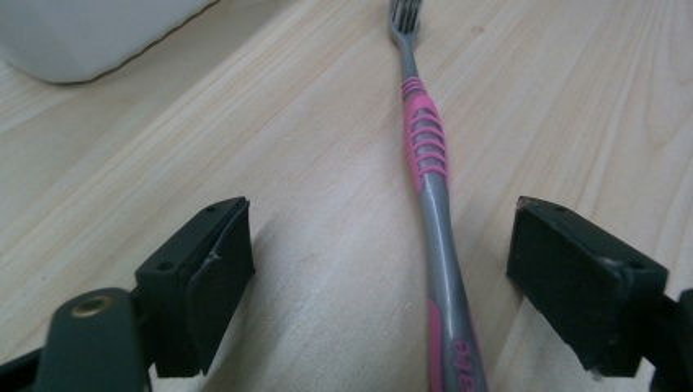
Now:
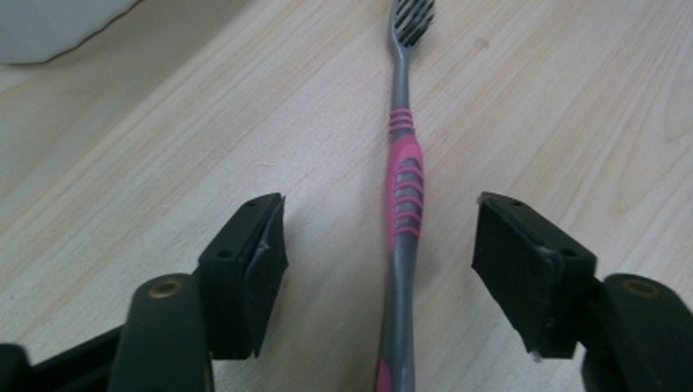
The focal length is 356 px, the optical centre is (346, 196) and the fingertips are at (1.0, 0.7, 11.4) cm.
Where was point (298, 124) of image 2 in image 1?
[315, 109]
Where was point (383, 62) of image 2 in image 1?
[389, 52]
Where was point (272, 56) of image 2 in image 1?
[289, 57]
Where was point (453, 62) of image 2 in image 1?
[454, 46]
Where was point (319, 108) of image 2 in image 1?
[334, 93]
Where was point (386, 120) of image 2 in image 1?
[398, 96]
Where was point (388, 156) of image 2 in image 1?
[403, 118]
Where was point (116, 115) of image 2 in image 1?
[151, 114]
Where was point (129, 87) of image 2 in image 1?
[163, 92]
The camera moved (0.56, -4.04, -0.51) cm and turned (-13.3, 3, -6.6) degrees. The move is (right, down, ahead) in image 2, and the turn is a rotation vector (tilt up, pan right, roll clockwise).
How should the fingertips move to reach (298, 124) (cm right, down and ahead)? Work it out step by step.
Same point in image 1: (315, 109)
Lens distortion: small
Corrected for the turn = (315, 109) rotated by (13.3, -3, 6.6) degrees = (309, 9)
Parallax in y = 9 - 124 = -115 px
Pixels from centre = 9 - 196 = -187 px
Depth = (focal length × move down - pixels from centre × move ahead) / parallax = (356 × (-4.04) - (-187) × (-0.51)) / (-115) = (-1438.24 - 95.37) / (-115) = -1533.61 / (-115) = 13.3 cm
Right of the camera = (x - centre x) × depth / focal length = (298 - 346) × 13.3 / 356 = -1.8 cm
Down from the camera = (y - centre y) × depth / focal length = (124 - 196) × 13.3 / 356 = -2.7 cm
Offset = (right, down, depth) - fingertips = (-1.8, -2.7, 13.3) - (1.0, 0.7, 11.4) = (-2.8, -3.4, 1.9) cm
Between the fingers? no
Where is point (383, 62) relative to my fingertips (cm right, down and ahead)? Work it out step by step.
Same point in image 1: (389, 52)
Lens distortion: small
Corrected for the turn = (389, 52) rotated by (13.3, -3, 6.6) degrees = (398, -49)
Parallax in y = -49 - 62 = -111 px
Pixels from centre = -49 - 196 = -245 px
Depth = (focal length × move down - pixels from centre × move ahead) / parallax = (356 × (-4.04) - (-245) × (-0.51)) / (-111) = (-1438.24 - 124.95) / (-111) = -1563.19 / (-111) = 14.1 cm
Right of the camera = (x - centre x) × depth / focal length = (383 - 346) × 14.1 / 356 = 1.5 cm
Down from the camera = (y - centre y) × depth / focal length = (62 - 196) × 14.1 / 356 = -5.3 cm
Offset = (right, down, depth) - fingertips = (1.5, -5.3, 14.1) - (1.0, 0.7, 11.4) = (0.5, -6.0, 2.7) cm
Between the fingers? no
